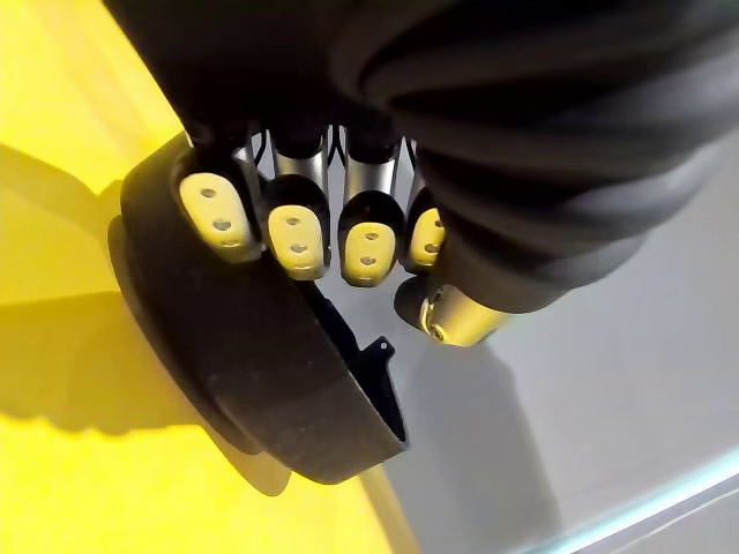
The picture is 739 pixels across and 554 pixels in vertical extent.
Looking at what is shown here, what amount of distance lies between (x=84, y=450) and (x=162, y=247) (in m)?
0.057

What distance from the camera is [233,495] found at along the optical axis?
103 millimetres

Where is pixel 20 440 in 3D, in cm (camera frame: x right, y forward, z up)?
(-6.9, 6.7, -2.9)

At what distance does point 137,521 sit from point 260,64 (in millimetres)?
100

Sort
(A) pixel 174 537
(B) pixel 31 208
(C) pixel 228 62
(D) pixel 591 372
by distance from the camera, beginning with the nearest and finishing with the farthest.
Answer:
(C) pixel 228 62 < (A) pixel 174 537 < (B) pixel 31 208 < (D) pixel 591 372

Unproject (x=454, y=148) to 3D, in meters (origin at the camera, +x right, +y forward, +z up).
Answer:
(0.012, 0.056, 0.022)

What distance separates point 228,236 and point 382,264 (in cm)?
4.4

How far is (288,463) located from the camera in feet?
0.403

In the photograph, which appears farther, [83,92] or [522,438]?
[522,438]

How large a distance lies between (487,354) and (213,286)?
1.900 ft

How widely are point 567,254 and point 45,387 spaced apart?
10.9cm

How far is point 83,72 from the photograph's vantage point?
16.7 cm

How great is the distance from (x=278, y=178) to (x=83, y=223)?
0.099 m

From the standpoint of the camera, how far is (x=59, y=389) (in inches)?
3.03

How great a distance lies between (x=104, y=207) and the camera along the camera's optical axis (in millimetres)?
152

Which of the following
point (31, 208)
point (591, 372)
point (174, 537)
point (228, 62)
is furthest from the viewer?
point (591, 372)

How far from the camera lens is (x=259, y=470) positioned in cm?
15.2

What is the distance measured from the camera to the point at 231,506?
0.101 m

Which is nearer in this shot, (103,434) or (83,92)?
(103,434)

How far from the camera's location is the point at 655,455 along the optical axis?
2.041 ft

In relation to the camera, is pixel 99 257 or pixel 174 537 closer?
pixel 174 537

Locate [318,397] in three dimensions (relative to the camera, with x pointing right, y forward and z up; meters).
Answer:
(-0.019, 0.114, -0.036)

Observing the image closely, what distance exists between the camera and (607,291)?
1.911 ft
